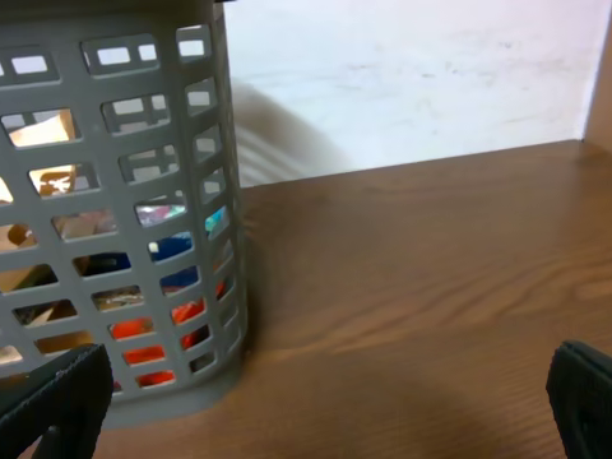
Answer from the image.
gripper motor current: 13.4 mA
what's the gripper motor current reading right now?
13.4 mA
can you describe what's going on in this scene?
a grey plastic basket with slotted sides stands on a brown wooden surface, with assorted colourful items visible through its holes. behind it is a whitish wall with a shadow on it. dark gripper fingers poke in at the lower left and right edges.
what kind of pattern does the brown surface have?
wavy wood grain
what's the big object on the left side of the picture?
a grey plastic basket
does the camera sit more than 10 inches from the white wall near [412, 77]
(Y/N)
Y
